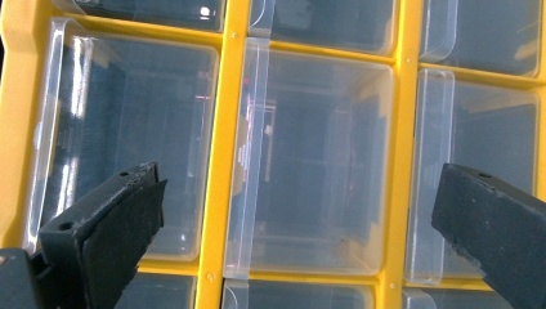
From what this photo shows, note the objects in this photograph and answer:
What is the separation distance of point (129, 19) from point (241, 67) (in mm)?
65

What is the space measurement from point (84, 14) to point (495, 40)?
0.230 metres

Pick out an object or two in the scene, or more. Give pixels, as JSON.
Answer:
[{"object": "clear drawer", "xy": [316, 160]}]

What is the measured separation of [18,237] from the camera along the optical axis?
0.419ft

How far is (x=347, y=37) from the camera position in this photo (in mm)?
157

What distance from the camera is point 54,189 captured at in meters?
0.136

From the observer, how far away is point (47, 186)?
0.439 ft

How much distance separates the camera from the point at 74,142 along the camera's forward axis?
143 millimetres

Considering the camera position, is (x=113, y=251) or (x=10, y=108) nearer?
(x=113, y=251)

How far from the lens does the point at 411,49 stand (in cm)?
15.4

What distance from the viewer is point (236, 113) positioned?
0.142 meters

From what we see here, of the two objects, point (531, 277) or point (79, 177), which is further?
point (79, 177)

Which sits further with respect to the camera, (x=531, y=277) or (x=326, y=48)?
(x=326, y=48)

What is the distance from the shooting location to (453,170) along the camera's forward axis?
0.278 ft

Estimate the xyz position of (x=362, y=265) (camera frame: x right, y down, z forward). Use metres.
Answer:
(0.048, 0.060, 0.150)

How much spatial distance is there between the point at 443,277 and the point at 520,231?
0.109m

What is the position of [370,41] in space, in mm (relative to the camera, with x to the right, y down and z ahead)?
(55, -64, 158)

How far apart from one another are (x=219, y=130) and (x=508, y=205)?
11.5cm
